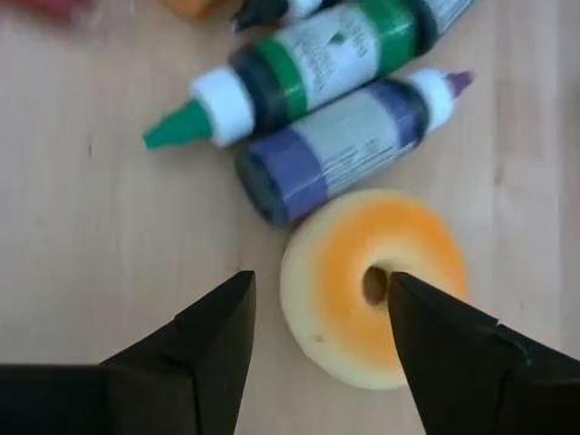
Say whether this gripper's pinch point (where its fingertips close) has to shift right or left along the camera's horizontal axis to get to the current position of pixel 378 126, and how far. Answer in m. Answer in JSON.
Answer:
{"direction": "right", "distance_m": 0.028}

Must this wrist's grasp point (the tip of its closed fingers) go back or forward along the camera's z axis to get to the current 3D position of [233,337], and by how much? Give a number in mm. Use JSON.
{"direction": "back", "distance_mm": 31}

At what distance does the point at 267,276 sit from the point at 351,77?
3.66 inches

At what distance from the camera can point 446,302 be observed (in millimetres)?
84

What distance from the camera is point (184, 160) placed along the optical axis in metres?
0.168

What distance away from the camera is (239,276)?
0.334 feet

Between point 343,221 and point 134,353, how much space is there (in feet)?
0.370

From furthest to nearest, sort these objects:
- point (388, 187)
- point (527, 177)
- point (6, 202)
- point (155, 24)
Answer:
point (527, 177), point (388, 187), point (155, 24), point (6, 202)

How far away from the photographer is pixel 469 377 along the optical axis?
6.7 centimetres

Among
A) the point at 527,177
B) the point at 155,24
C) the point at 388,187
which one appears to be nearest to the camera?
the point at 155,24

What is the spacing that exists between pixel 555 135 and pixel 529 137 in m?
0.021

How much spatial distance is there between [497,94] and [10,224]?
252mm

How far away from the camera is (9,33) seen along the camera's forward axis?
0.151m

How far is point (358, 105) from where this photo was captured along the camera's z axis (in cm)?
16.4

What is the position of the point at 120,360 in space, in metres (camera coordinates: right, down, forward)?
(-0.026, 0.022, 0.060)

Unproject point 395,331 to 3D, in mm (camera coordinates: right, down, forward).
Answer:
(27, 29, 100)

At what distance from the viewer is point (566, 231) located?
23.5 centimetres

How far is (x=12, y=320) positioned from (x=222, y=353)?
115 millimetres

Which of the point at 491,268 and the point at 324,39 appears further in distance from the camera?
the point at 491,268

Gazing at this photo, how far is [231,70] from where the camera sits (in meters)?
0.157

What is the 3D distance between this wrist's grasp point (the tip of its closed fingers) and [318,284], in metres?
0.050

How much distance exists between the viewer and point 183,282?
0.162m

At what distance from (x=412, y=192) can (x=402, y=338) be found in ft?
0.399

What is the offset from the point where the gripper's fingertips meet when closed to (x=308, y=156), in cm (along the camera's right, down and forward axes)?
(-0.1, -4.5, 4.8)

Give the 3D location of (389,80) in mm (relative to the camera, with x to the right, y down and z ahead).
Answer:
(45, -62, 178)

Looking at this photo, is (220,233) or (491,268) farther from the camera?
(491,268)

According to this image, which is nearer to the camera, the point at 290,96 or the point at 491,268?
the point at 290,96
